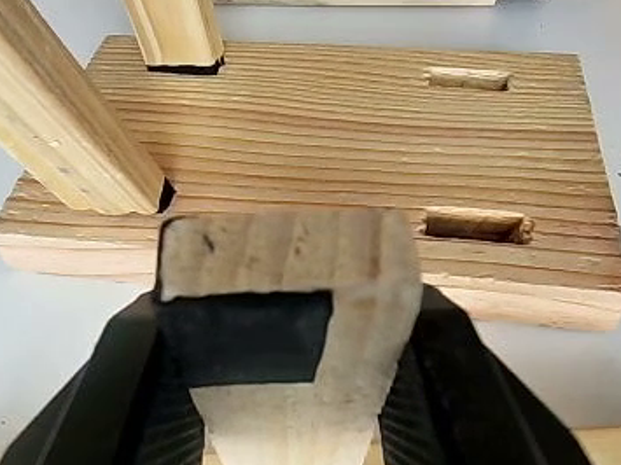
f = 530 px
more remote of the surface at column 251, row 236 and the surface at column 216, row 84: the surface at column 216, row 84
farther from viewpoint the short crossbar at pixel column 301, row 455 vs the surface at column 240, row 70: the surface at column 240, row 70
the surface at column 125, row 395 depth from viewpoint: 62 mm
the surface at column 181, row 9 or the surface at column 9, row 343 farther away: the surface at column 181, row 9
spatial distance the surface at column 251, row 236 to the short crossbar at pixel column 301, row 455: 48 mm
